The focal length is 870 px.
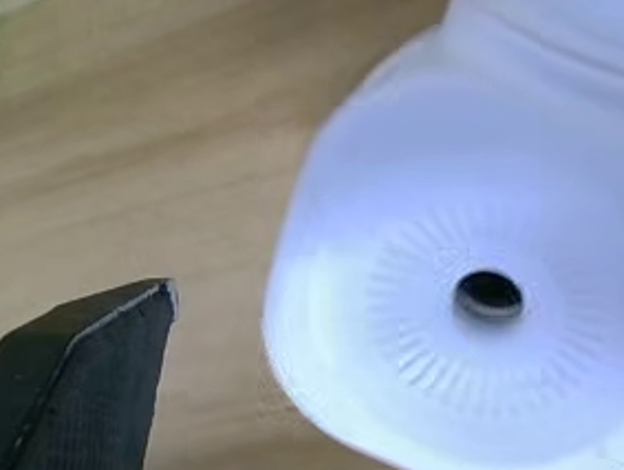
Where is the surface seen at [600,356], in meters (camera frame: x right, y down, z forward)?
(0.033, 0.014, 0.095)

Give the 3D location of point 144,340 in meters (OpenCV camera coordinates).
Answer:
(-0.018, 0.012, 0.098)

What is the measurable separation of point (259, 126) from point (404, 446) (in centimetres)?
5.8

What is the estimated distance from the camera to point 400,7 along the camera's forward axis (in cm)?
12.7

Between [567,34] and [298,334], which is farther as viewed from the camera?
[298,334]

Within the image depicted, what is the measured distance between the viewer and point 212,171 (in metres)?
0.147

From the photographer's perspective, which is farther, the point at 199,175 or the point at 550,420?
the point at 199,175

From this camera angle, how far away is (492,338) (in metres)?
0.095

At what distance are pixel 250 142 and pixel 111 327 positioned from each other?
6.0 centimetres

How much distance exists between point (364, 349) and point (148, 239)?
0.069 meters

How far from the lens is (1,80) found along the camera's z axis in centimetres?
15.3

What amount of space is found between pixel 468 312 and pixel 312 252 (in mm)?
19

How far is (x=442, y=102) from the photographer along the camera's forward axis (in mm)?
94

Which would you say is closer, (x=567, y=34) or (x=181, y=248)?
(x=567, y=34)

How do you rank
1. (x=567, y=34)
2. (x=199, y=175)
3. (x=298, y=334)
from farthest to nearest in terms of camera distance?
(x=199, y=175) → (x=298, y=334) → (x=567, y=34)

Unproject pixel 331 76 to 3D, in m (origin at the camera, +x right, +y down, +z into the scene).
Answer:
(0.003, -0.024, 0.134)

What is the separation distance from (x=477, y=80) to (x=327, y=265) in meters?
0.027

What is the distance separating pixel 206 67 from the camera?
0.140 meters

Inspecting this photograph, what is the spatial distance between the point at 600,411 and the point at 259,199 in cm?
7.0

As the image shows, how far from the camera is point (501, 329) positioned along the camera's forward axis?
9.5cm

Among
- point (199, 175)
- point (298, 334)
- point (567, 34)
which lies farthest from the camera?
point (199, 175)

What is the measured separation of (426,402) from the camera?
0.100 m

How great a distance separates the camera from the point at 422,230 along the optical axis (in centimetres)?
9.2
